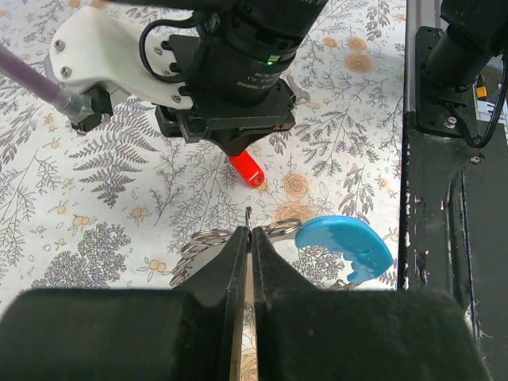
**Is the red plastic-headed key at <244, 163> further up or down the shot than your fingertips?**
up

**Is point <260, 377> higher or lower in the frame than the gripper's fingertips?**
lower

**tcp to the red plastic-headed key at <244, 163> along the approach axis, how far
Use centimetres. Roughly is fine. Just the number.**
14

